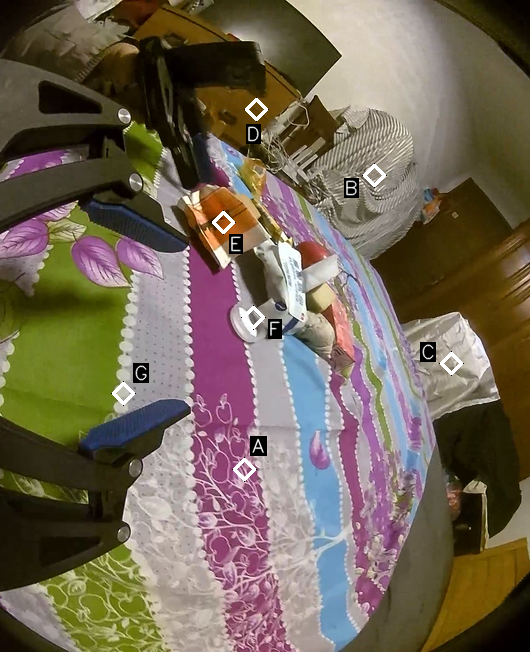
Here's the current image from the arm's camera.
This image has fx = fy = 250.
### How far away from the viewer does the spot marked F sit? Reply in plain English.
It's 23.8 cm away.

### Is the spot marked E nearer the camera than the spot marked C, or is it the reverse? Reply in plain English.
the spot marked E

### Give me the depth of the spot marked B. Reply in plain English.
119.4 cm or so.

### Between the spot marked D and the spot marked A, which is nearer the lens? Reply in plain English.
The spot marked A, I think.

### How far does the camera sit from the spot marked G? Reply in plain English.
Roughly 11.9 cm from the viewpoint.

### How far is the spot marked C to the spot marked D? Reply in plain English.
Around 160.5 cm.

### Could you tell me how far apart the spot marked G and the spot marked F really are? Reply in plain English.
14.5 cm or so.

